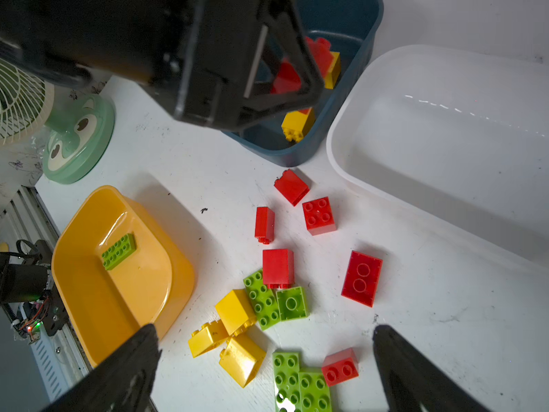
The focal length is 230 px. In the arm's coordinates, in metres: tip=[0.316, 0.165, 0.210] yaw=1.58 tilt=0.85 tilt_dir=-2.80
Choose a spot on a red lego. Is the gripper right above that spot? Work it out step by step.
Red lego: pixel (363, 273)
Spot straight below the gripper: (319, 306)
Gap right in the picture ≈ 0.051 m
Gap up in the picture ≈ 0.034 m
Picture right, in the arm's axes = (cos(yaw), sin(yaw)) = (cos(1.58), sin(1.58)) = (-0.009, 1.000)
Picture up, in the arm's axes = (-sin(yaw), cos(yaw)) = (-1.000, -0.009)
Move = gap right × picture right + gap up × picture up = 0.051 × (-0.009, 1.000) + 0.034 × (-1.000, -0.009) = (-0.034, 0.051) m
Goal = tip + move = (0.316, 0.165) + (-0.034, 0.051) = (0.282, 0.216) m
Length of the move = √((-0.034)² + 0.051²) = 0.061 m
Lined up (within 0.02 m)? 0.061 ≥ 0.02, so no
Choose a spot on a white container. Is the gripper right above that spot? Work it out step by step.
White container: pixel (459, 132)
Spot straight below the gripper: (319, 306)
Gap right in the picture ≈ 0.175 m
Gap up in the picture ≈ 0.182 m
Picture right, in the arm's axes = (cos(yaw), sin(yaw)) = (cos(1.58), sin(1.58)) = (-0.009, 1.000)
Picture up, in the arm's axes = (-sin(yaw), cos(yaw)) = (-1.000, -0.009)
Move = gap right × picture right + gap up × picture up = 0.175 × (-0.009, 1.000) + 0.182 × (-1.000, -0.009) = (-0.184, 0.173) m
Goal = tip + move = (0.316, 0.165) + (-0.184, 0.173) = (0.132, 0.338) m
Length of the move = √((-0.184)² + 0.173²) = 0.253 m
Lined up (within 0.02 m)? 0.253 ≥ 0.02, so no
